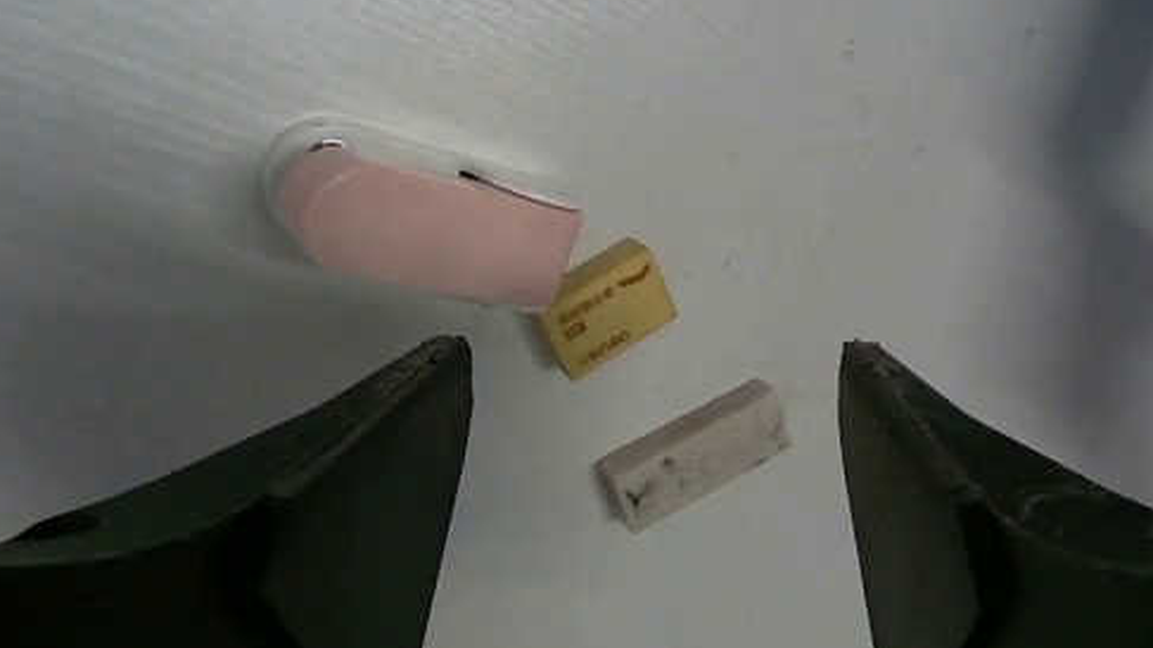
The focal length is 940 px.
Length of the grey eraser? Use a full sentence. -> A ruler laid along the grey eraser would read about 2.2 inches.
Tell me how wide the grey eraser is. Use a full sentence. -> From the image, the width of the grey eraser is estimated at 0.9 inches.
From the camera, how far is the grey eraser? Use a full sentence. -> The image puts the grey eraser at a depth of 10.3 inches.
Could you estimate how far the pink-capped highlighter is from the camera? Use a full sentence. -> Along the camera's viewing axis, the pink-capped highlighter is 6.7 inches out.
What's the 3D distance the pink-capped highlighter at <378, 205> to the grey eraser at <710, 447>? Use a full sentence. -> In the real scene, the pink-capped highlighter at <378, 205> and the grey eraser at <710, 447> are separated by 5.0 inches, point to point.
